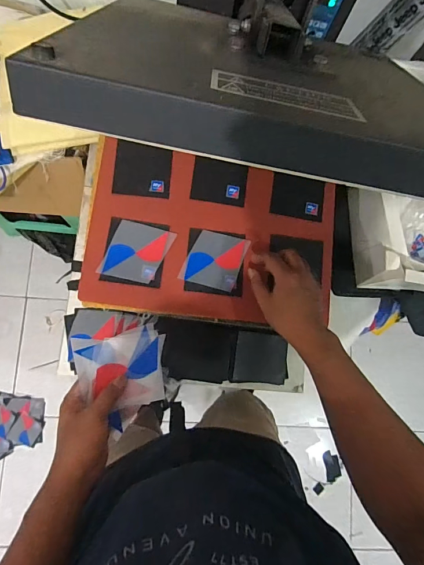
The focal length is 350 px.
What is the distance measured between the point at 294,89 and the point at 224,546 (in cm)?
36.7

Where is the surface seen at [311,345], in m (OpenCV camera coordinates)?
(0.121, 0.075, 0.436)

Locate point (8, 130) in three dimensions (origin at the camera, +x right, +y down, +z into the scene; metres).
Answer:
(-0.368, -0.277, 0.606)

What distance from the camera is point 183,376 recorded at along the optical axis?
2.156ft

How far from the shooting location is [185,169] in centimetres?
55.0

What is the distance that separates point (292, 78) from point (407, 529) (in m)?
0.43

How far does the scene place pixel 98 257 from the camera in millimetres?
517

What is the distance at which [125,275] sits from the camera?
1.707ft

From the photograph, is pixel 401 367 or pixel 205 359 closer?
pixel 205 359

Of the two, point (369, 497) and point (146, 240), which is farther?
point (146, 240)

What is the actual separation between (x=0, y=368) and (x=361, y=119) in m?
1.31

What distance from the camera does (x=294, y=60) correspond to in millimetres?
319

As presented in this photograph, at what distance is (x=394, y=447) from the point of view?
366 mm

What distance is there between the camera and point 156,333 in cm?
49.2

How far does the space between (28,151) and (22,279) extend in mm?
700

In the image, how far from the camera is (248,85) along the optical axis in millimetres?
265

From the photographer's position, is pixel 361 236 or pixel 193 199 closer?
pixel 193 199

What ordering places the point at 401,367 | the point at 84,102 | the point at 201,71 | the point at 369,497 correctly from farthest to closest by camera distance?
the point at 401,367 > the point at 369,497 > the point at 201,71 > the point at 84,102

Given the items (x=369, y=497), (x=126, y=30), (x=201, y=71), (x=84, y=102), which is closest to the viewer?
(x=84, y=102)

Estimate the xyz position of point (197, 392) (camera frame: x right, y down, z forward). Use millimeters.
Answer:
(-52, 379, 1239)

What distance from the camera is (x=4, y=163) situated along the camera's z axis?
0.62 meters

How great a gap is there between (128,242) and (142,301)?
0.09 meters

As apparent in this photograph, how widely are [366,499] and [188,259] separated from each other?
365 mm
